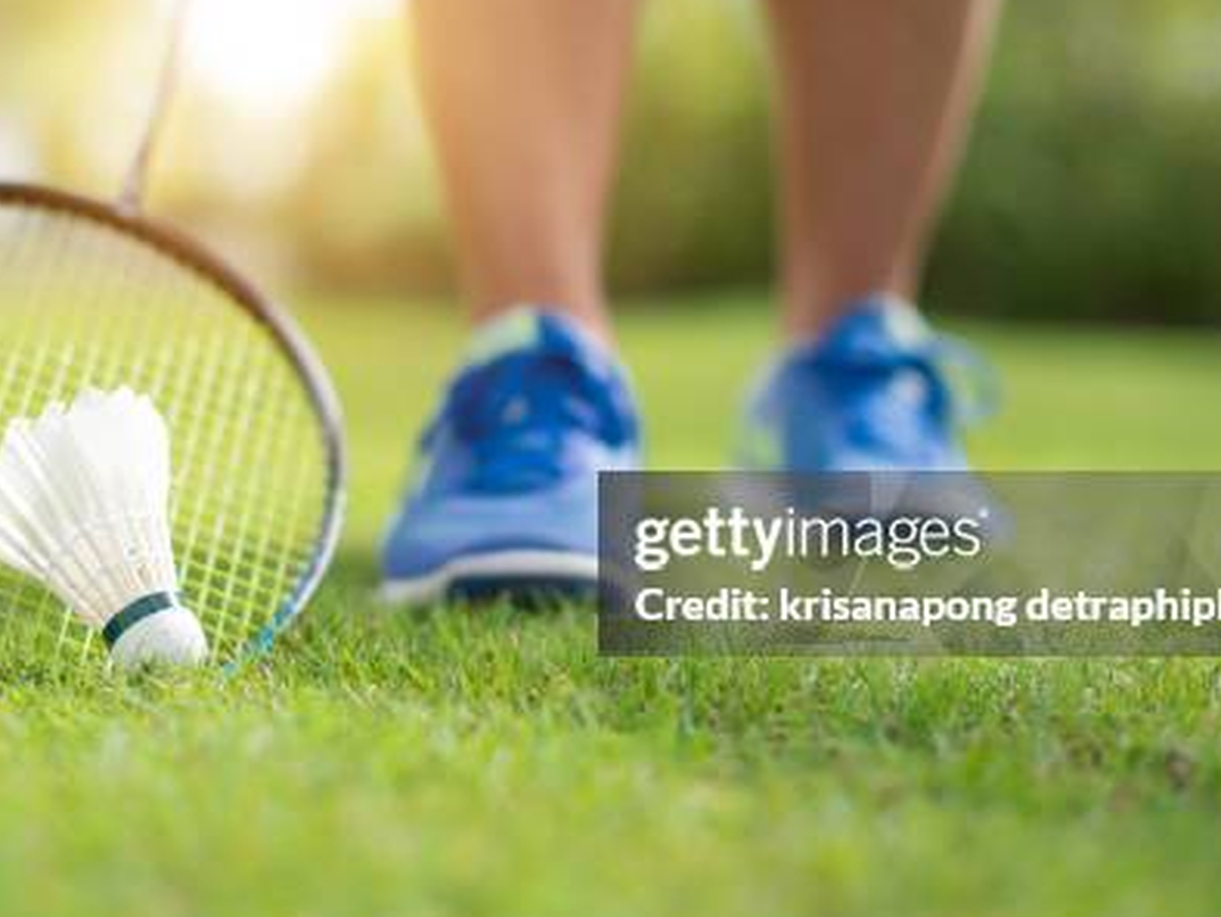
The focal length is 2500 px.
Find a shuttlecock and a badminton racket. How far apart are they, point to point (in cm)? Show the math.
Shuttlecock: at (88, 518), depth ≈ 82.1 cm
Badminton racket: at (23, 345), depth ≈ 94.7 cm
Difference across the image ≈ 7.1 cm
Depth difference = 94.7 − 82.1 = 12.6 cm
Straight-line distance = √(difference across the image² + depth difference²) = √(7.1² + 12.6²) = 14.5 cm
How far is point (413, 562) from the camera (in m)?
0.91
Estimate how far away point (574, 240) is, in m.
0.98
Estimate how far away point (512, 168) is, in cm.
97.1
